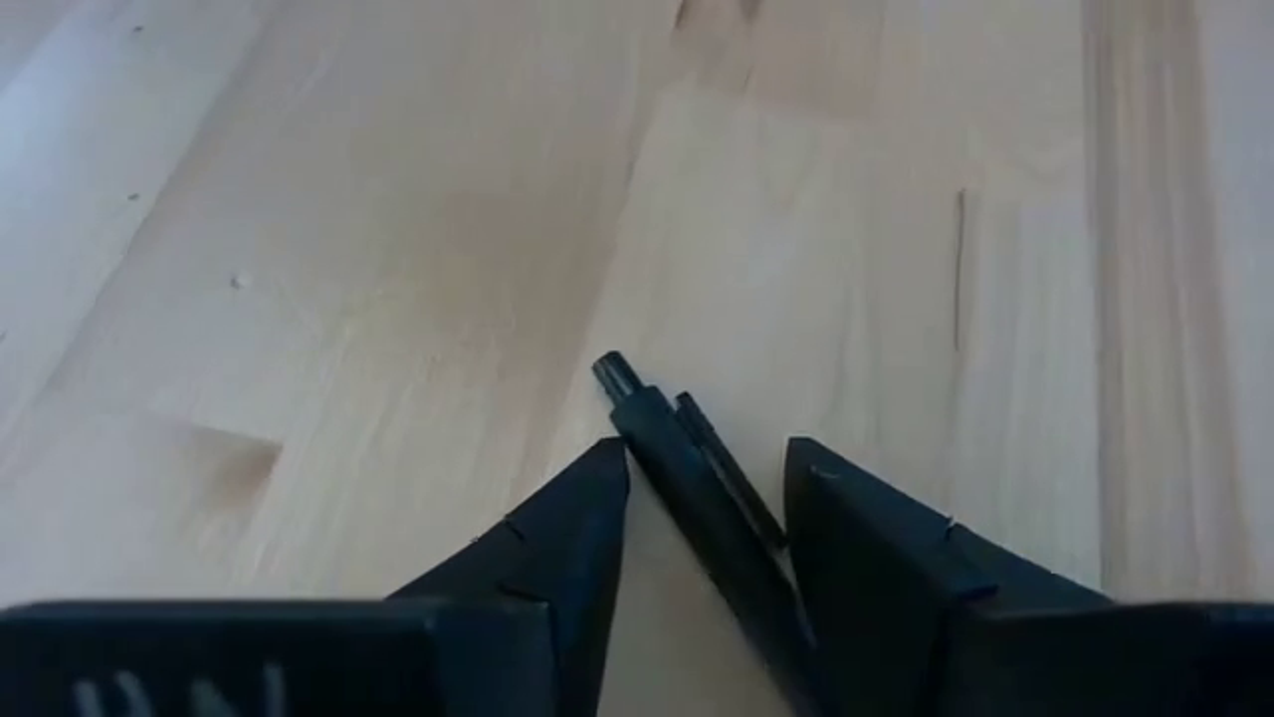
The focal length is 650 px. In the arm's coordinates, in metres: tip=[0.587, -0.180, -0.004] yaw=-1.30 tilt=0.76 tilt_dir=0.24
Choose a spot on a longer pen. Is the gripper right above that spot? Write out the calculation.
Longer pen: pixel (636, 417)
Where the gripper would land: (702, 477)
Offset right in the image ~ -0.011 m
Offset up in the image ~ 0.007 m
Image right, in the arm's axes = (cos(yaw), sin(yaw)) = (cos(-1.30), sin(-1.30)) = (0.267, -0.964)
Image up, in the arm's axes = (-sin(yaw), cos(yaw)) = (0.964, 0.267)
Move = offset right * image right + offset up * image up = -0.011 * (0.267, -0.964) + 0.007 * (0.964, 0.267) = (0.004, 0.012) m
New position = tip + move = (0.587, -0.180) + (0.004, 0.012) = (0.591, -0.168) m
Distance to move = sqrt(0.004**2 + 0.012**2) = 0.013 m
Lined up (within 0.02 m)? 0.013 < 0.02, so yes
